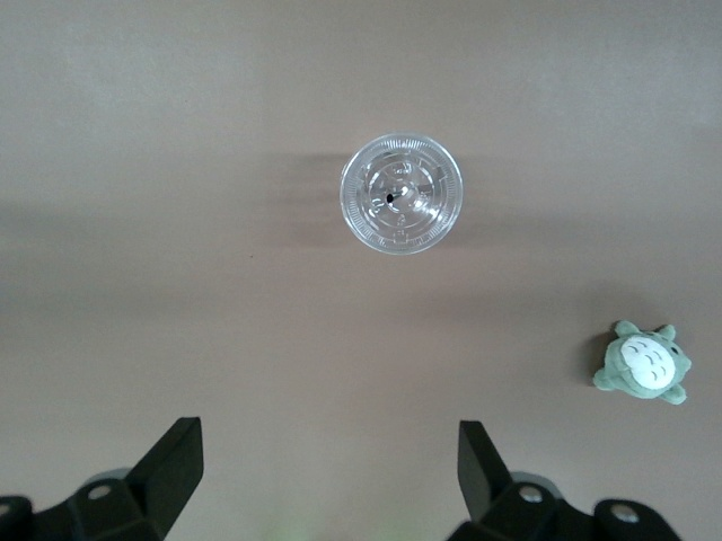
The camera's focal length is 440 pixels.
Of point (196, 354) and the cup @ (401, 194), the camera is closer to the cup @ (401, 194).
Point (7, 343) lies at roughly 20.9 inches from the camera.
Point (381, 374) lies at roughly 22.1 inches from the camera.
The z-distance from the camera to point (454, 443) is 23.6 inches.
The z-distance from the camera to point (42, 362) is 21.3 inches.
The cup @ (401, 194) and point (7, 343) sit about 20.6 inches from each other.
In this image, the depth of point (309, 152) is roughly 18.7 inches.
